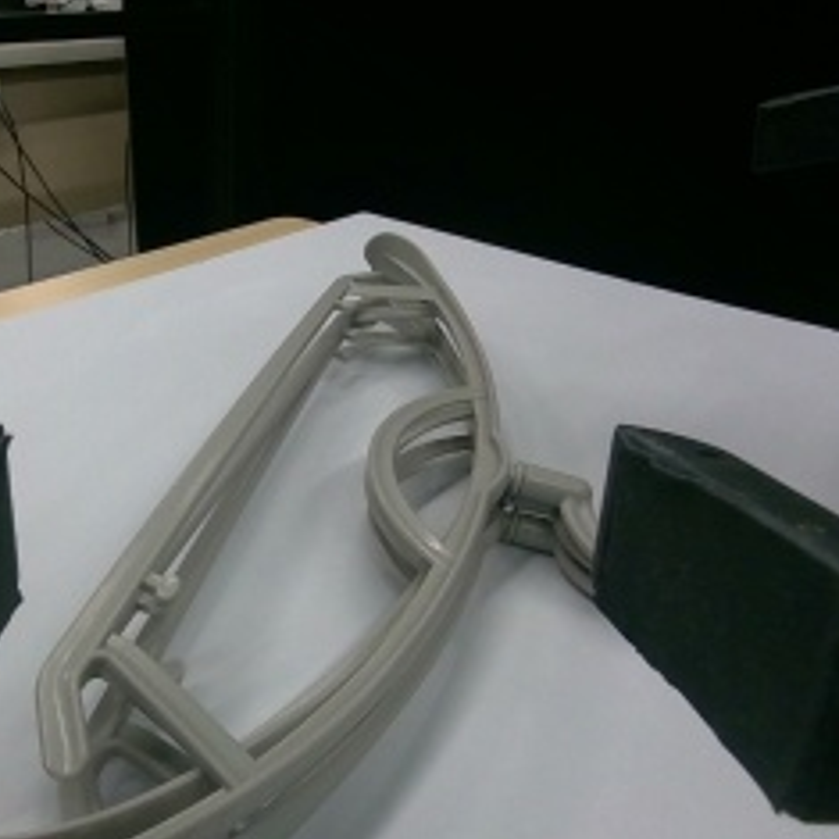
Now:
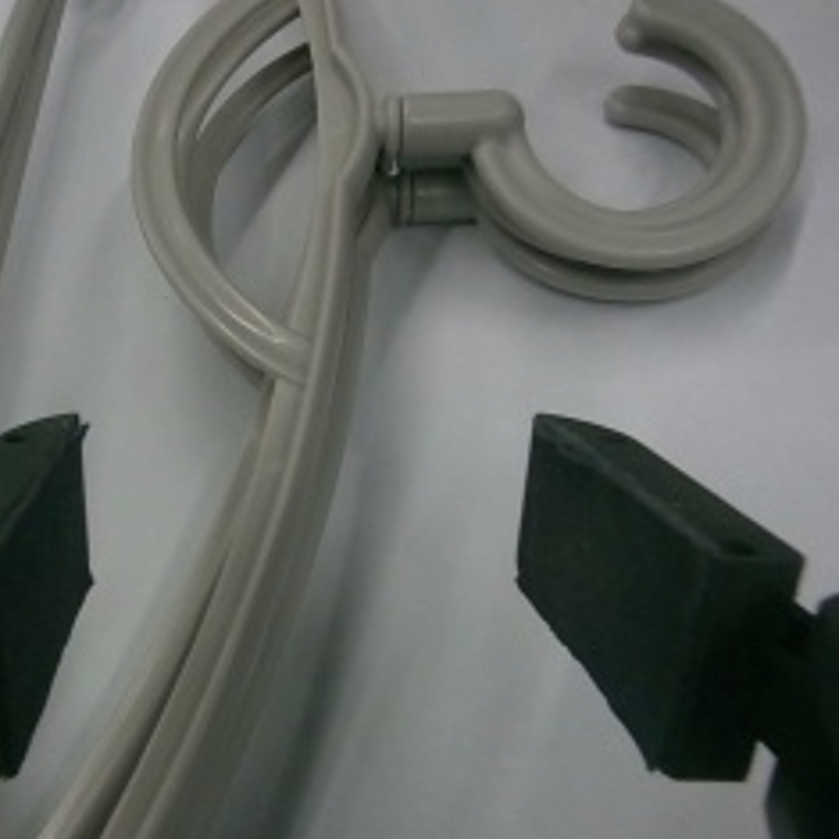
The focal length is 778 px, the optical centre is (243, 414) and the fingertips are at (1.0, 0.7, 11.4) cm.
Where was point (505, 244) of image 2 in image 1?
[570, 567]
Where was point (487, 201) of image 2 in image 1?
[564, 536]
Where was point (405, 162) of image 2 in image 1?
[518, 504]
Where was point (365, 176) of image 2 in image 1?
[496, 498]
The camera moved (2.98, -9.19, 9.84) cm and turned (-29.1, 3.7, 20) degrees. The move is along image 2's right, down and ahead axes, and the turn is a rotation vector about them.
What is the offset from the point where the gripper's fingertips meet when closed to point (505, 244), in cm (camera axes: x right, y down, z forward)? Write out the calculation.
Same point in image 1: (570, 567)
Lens distortion: small
Corrected for the turn = (570, 567) rotated by (29.1, -3.7, -20) degrees = (494, 50)
Disparity in y = 50 - 244 = -194 px
Pixels from centre = 50 - 414 = -364 px
Depth = (focal length · move down - pixels from centre · move ahead) / disparity = (778 · (-9.19) - (-364) · 9.84) / (-194) = (-7149.82 - (-3581.76)) / (-194) = -3568.06 / (-194) = 18.4 cm
Right of the camera = (x - centre x) · depth / focal length = (505 - 243) · 18.4 / 778 = 6.2 cm
Down from the camera = (y - centre y) · depth / focal length = (244 - 414) · 18.4 / 778 = -4.0 cm
Offset = (right, down, depth) - fingertips = (6.2, -4.0, 18.4) - (1.0, 0.7, 11.4) = (5.2, -4.7, 7.0) cm
Would the fingertips close on that exact spot? no
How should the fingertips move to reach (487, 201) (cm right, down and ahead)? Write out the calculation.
Same point in image 1: (564, 536)
Lens distortion: small
Corrected for the turn = (564, 536) rotated by (29.1, -3.7, -20) degrees = (483, 17)
Disparity in y = 17 - 201 = -184 px
Pixels from centre = 17 - 414 = -397 px
Depth = (focal length · move down - pixels from centre · move ahead) / disparity = (778 · (-9.19) - (-397) · 9.84) / (-184) = (-7149.82 - (-3906.48)) / (-184) = -3243.34 / (-184) = 17.6 cm
Right of the camera = (x - centre x) · depth / focal length = (487 - 243) · 17.6 / 778 = 5.5 cm
Down from the camera = (y - centre y) · depth / focal length = (201 - 414) · 17.6 / 778 = -4.8 cm
Offset = (right, down, depth) - fingertips = (5.5, -4.8, 17.6) - (1.0, 0.7, 11.4) = (4.5, -5.5, 6.2) cm
Would the fingertips close on that exact spot? no
